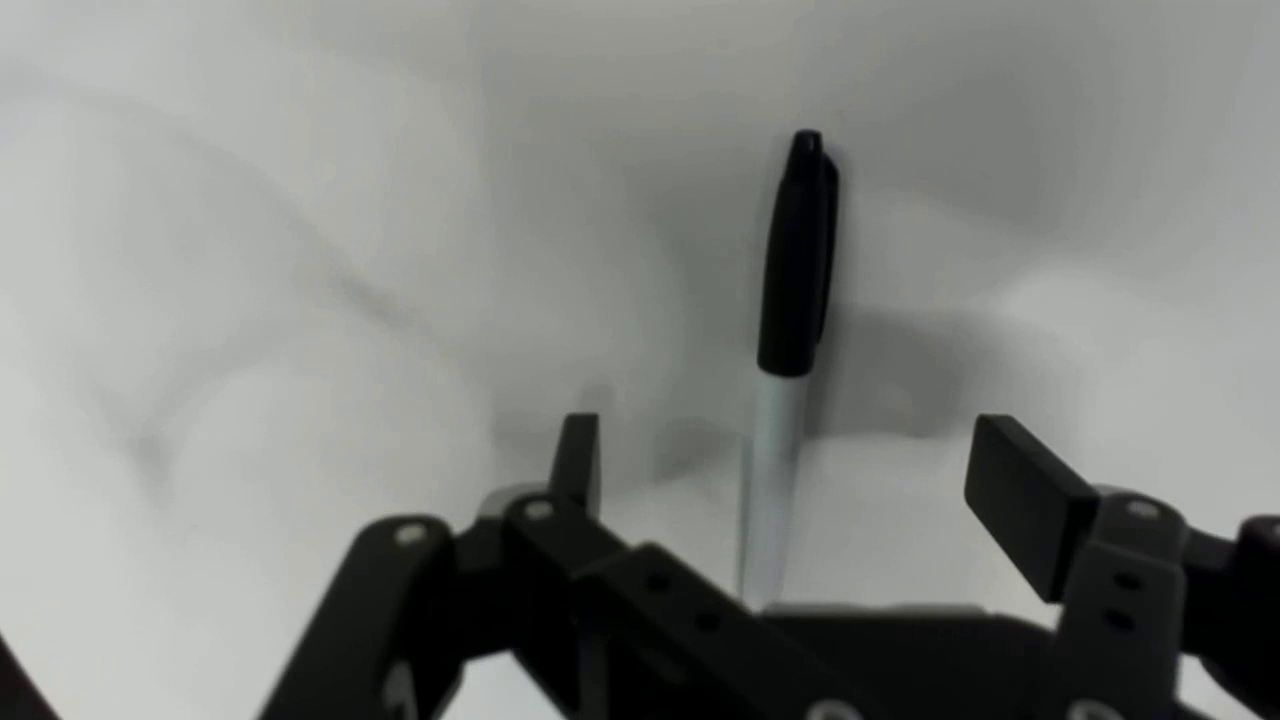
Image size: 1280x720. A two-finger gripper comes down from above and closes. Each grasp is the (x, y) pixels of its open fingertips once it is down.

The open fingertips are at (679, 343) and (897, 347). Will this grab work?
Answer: Yes

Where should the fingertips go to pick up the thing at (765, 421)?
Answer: [[713, 397], [848, 404]]

